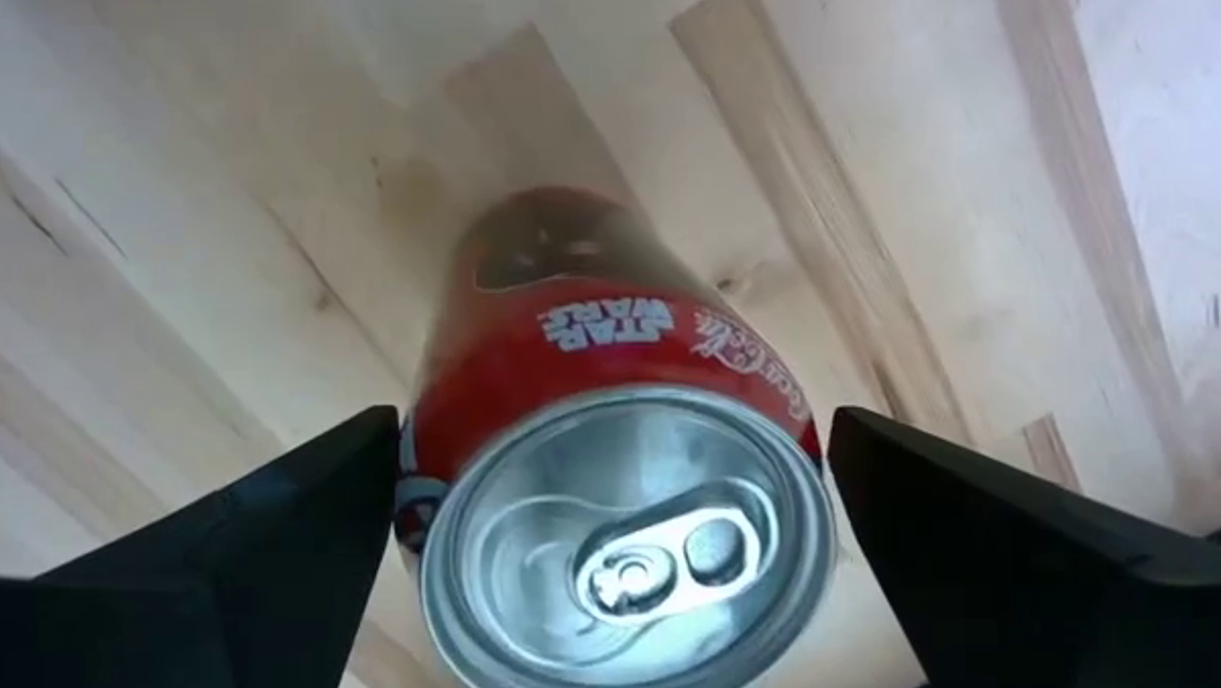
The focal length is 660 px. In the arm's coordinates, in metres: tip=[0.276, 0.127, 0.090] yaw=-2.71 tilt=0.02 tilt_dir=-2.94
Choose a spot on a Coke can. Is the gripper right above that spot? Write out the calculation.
Coke can: at (611, 520)
Spot straight below the gripper: (633, 439)
Offset right in the picture ≈ -0.005 m
Offset up in the picture ≈ 0.003 m
Picture right, in the arm's axes = (cos(yaw), sin(yaw)) = (cos(-2.71), sin(-2.71)) = (-0.908, -0.418)
Picture up, in the arm's axes = (-sin(yaw), cos(yaw)) = (0.418, -0.908)
Move = offset right × picture right + offset up × picture up = -0.005 × (-0.908, -0.418) + 0.003 × (0.418, -0.908) = (0.006, -0.001) m
Goal = tip + move = (0.276, 0.127) + (0.006, -0.001) = (0.282, 0.126) m
Distance to move = √(0.006² + (-0.001)²) = 0.006 m
Lined up (within 0.02 m)? 0.006 < 0.02, so yes
